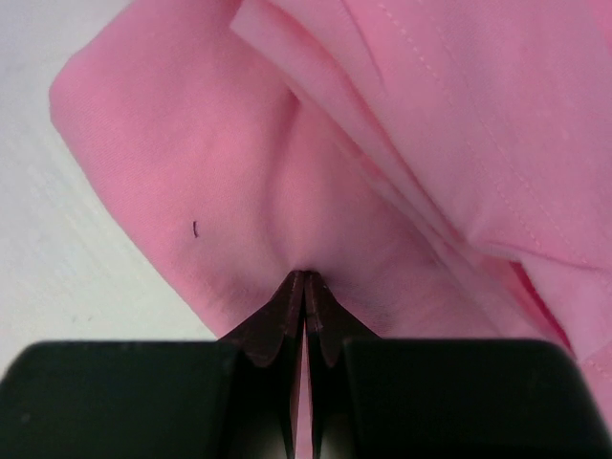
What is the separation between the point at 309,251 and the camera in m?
0.133

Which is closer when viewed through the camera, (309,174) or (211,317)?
(309,174)

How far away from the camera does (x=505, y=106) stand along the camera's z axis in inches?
4.30

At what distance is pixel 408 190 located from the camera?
0.383ft

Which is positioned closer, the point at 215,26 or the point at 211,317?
the point at 215,26

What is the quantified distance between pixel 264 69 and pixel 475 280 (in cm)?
10.0

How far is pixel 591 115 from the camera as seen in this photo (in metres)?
0.113

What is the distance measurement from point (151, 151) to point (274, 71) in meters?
0.048

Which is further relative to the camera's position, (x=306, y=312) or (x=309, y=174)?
(x=309, y=174)

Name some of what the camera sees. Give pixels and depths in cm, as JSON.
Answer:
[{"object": "pink cloth", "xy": [295, 215], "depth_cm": 13.0}]

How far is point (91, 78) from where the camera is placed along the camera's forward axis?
0.115m

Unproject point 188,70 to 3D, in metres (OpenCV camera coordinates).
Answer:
(-0.035, -0.049, 0.117)

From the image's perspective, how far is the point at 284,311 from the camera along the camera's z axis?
0.099 metres

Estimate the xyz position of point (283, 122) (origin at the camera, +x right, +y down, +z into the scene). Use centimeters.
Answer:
(-0.6, -3.4, 12.0)

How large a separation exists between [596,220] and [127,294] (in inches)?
6.80

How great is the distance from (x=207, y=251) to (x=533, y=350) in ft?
0.384

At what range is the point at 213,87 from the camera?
0.118m

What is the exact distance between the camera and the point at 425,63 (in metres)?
0.102
